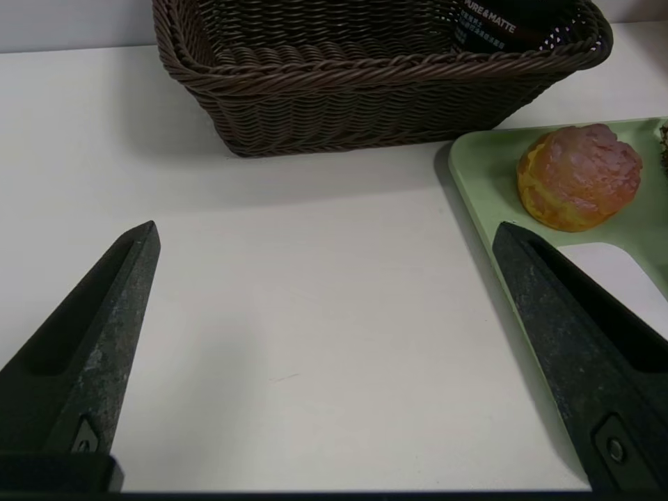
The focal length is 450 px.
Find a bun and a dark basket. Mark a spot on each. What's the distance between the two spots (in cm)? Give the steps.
Bun: at (579, 175), depth: about 28.9 cm
Dark basket: at (373, 91), depth: about 28.0 cm
Gap in the image plane: about 14.5 cm
Depth gap = 28.9 - 28.0 = 0.9 cm
Distance = sqrt(gap in the image plane^2 + depth gap^2) = sqrt(14.5^2 + 0.9^2) = 14.5 cm
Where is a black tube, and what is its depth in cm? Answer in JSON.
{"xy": [488, 28], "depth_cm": 30.8}
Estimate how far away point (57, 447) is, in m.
0.064
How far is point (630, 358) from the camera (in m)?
0.077
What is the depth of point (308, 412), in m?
0.249
